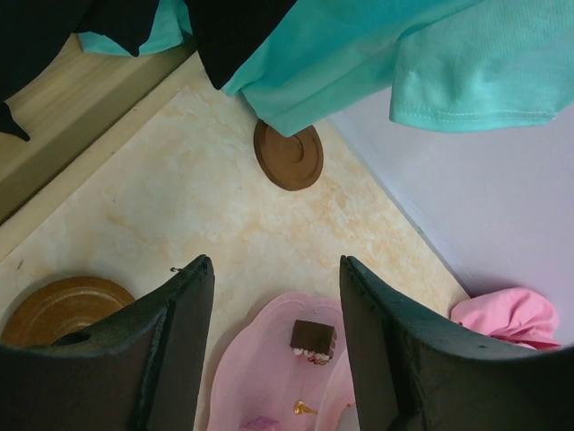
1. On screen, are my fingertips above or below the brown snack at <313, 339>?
above
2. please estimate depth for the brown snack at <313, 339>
44.2 centimeters
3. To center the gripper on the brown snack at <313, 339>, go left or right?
right
